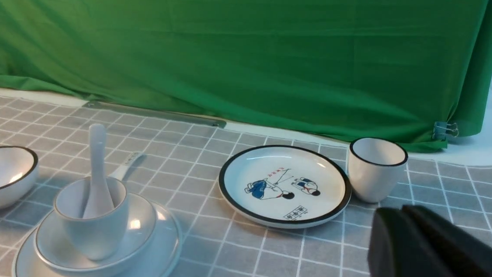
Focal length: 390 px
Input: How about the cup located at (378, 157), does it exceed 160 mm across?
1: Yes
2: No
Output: 2
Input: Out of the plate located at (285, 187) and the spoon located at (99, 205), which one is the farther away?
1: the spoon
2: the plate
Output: 2
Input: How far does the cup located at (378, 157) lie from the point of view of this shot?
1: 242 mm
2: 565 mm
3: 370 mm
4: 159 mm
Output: 2
